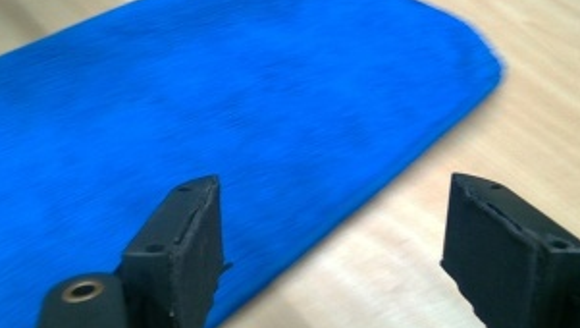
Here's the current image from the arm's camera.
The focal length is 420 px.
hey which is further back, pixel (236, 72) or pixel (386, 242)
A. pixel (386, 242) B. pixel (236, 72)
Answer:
B
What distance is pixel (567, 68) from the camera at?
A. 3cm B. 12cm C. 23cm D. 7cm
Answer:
C
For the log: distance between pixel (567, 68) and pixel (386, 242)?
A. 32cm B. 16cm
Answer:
B
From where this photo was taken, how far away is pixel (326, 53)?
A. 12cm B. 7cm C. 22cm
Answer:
C
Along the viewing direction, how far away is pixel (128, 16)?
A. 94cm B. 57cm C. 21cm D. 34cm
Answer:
C
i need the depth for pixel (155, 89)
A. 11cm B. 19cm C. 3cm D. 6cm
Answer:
B
